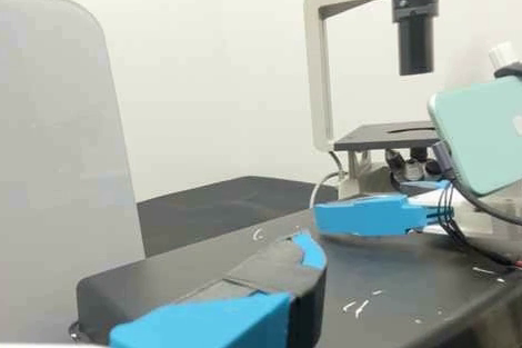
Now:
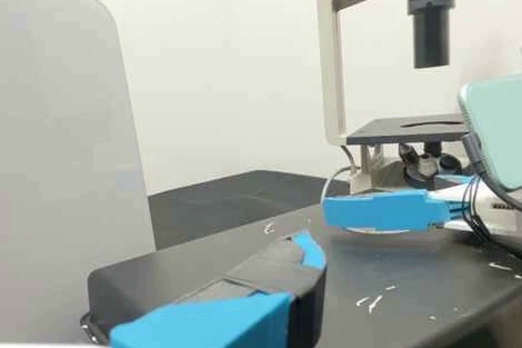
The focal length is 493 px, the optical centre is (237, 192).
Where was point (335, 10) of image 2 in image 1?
[322, 18]
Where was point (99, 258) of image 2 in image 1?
[87, 267]
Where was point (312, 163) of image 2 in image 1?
[301, 169]
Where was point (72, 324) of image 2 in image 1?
[61, 332]
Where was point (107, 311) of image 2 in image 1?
[96, 320]
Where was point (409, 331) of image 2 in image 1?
[395, 335]
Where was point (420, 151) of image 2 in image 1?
[406, 157]
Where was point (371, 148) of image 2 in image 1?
[358, 154]
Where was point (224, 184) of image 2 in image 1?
[214, 190]
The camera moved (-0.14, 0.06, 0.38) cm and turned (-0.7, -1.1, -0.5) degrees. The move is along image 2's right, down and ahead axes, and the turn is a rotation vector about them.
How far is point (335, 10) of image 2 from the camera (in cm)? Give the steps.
Match in image 1: (322, 18)
Lens distortion: small
With the camera's turn undone = (322, 18) rotated by (0.7, 1.1, 0.5) degrees = (334, 11)
Shift in x = 334 - 335 = -1 px, too small to triangulate
Depth ≈ 70.0 cm
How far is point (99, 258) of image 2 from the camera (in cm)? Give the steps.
Match in image 1: (87, 267)
Lens distortion: small
With the camera's turn undone = (87, 267) rotated by (0.7, 1.1, 0.5) degrees = (97, 259)
Shift in x = 97 - 99 = -2 px, too small to triangulate
Depth ≈ 44.1 cm
